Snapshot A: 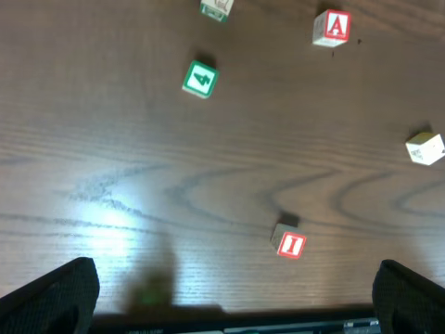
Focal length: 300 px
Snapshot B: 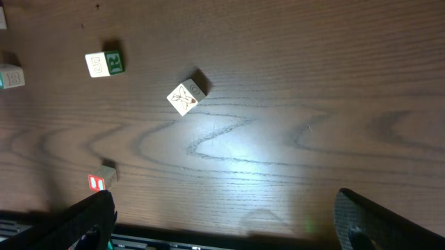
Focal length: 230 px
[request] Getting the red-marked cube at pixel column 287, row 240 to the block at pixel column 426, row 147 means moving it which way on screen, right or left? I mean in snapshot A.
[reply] right
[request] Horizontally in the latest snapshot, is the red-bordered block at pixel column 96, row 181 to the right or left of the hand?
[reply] left
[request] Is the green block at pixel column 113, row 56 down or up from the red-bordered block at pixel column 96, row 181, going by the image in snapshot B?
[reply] up
